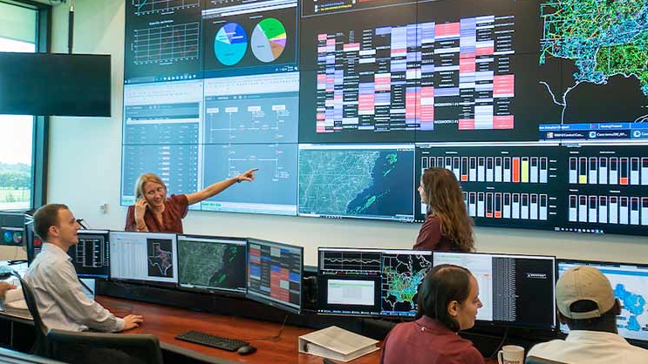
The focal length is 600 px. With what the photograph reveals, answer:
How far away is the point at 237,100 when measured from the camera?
4975mm

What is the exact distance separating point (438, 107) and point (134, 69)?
121 inches

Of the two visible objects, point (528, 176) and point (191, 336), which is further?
point (528, 176)

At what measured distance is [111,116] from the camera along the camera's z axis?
579cm

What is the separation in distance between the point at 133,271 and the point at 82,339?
1.64m

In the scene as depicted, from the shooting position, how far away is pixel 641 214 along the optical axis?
3344 millimetres

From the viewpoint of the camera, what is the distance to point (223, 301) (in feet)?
10.4

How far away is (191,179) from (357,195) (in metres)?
1.66

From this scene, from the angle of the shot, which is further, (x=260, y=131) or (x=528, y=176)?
(x=260, y=131)

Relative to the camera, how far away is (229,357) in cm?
248

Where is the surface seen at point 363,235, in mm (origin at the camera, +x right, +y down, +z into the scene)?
(287, 390, 4359)

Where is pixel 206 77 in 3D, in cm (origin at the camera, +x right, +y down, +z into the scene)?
(-101, -90, 516)

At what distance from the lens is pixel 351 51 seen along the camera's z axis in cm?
437

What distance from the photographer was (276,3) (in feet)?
15.7

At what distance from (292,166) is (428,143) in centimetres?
115

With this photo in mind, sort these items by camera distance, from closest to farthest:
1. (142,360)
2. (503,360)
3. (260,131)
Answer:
1. (142,360)
2. (503,360)
3. (260,131)

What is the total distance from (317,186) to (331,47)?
1.05 metres

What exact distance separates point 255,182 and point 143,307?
69.1 inches

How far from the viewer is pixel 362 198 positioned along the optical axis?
14.2 feet

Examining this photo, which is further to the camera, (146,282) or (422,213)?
(422,213)

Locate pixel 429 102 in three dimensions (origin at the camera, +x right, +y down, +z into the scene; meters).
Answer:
(0.72, -0.54, 4.04)

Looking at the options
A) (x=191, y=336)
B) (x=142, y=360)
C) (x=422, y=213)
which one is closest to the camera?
(x=142, y=360)

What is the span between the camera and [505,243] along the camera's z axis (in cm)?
383
